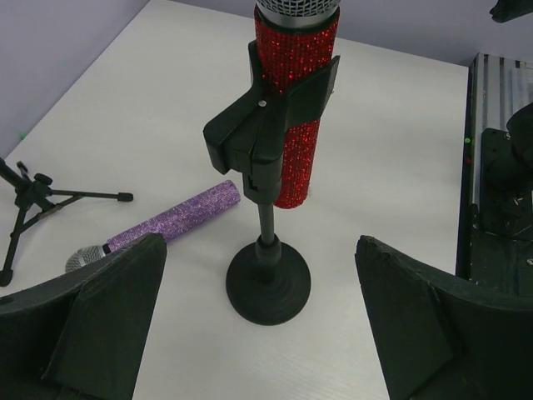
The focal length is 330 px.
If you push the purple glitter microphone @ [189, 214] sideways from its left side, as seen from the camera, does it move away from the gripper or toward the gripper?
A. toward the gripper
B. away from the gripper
A
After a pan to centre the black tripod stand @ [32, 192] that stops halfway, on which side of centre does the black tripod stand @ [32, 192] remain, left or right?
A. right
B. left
B
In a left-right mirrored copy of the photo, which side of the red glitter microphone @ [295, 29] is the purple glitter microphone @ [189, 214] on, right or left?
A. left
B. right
B
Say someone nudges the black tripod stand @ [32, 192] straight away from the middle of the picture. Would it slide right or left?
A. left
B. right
A
